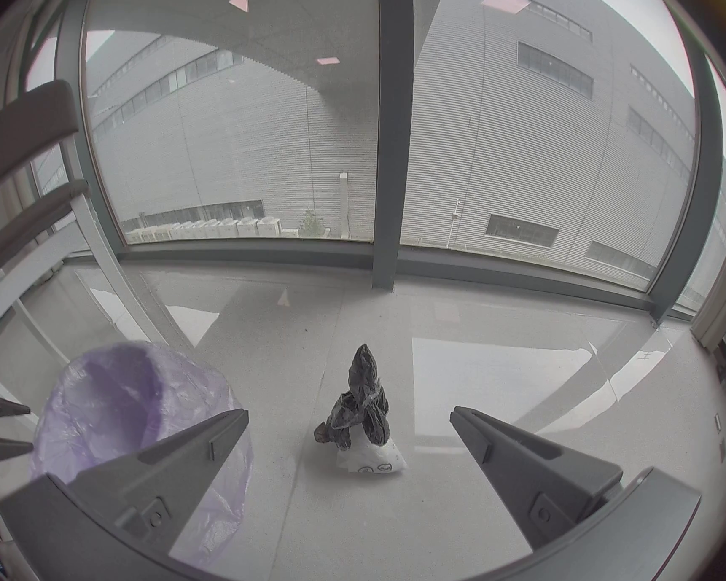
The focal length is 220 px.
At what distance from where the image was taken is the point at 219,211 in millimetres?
714

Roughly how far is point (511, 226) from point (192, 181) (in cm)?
111.7

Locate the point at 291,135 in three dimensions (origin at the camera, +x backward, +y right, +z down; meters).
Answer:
(-0.534, -0.195, -0.446)

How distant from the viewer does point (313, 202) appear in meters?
0.665

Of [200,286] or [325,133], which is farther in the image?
[200,286]

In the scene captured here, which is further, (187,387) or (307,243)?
(307,243)

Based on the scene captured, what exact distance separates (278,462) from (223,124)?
0.893 m

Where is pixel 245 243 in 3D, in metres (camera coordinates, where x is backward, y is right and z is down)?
(-0.746, -0.439, -0.181)

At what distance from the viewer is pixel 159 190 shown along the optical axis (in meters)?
0.656

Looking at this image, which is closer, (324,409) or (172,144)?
(324,409)

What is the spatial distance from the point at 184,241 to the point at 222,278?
0.384 meters

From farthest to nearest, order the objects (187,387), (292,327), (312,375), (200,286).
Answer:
1. (200,286)
2. (292,327)
3. (312,375)
4. (187,387)

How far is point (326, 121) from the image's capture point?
0.503 meters

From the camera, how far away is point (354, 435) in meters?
0.266

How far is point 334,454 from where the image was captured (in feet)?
1.005

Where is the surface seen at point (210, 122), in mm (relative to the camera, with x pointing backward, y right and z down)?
(-498, -472, -550)

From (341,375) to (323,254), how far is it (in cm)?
41.0

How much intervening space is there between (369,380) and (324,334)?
10.57 inches

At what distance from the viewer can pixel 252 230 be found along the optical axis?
754 millimetres

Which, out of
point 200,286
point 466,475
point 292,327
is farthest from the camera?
point 200,286

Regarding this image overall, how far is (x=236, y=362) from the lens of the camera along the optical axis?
429 millimetres

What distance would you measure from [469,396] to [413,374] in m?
0.123

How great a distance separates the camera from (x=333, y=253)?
0.697 meters
